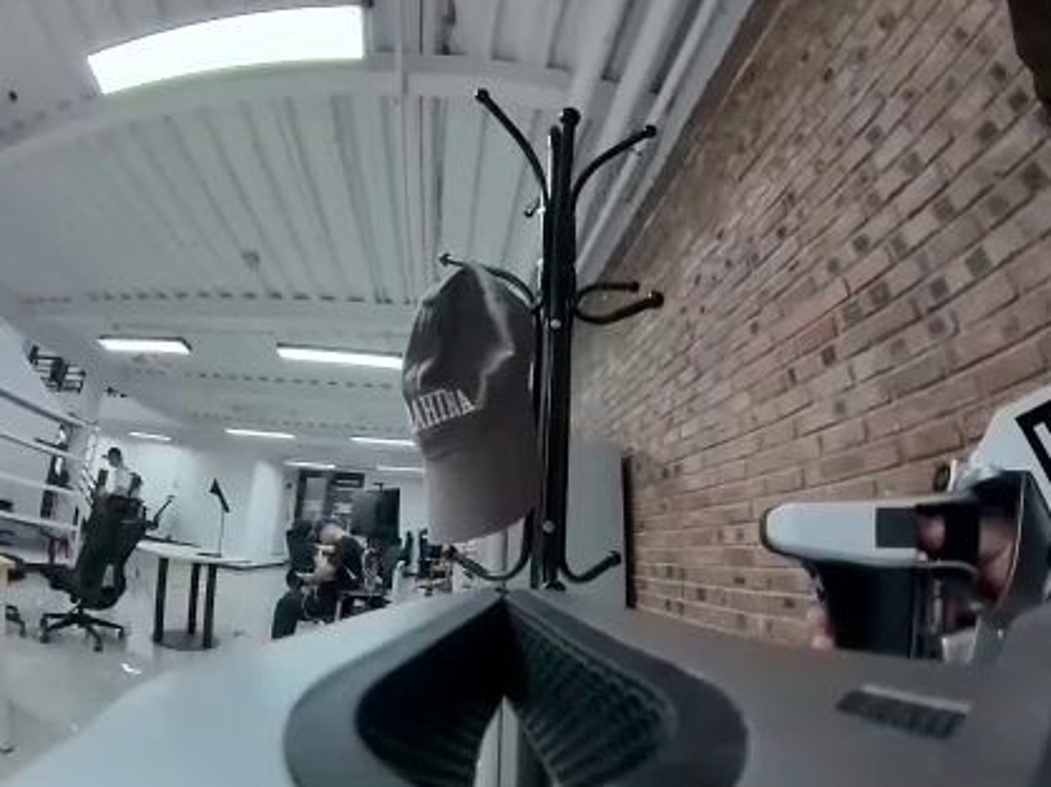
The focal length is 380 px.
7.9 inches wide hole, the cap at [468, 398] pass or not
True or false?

true

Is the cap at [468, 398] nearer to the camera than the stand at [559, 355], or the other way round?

cap

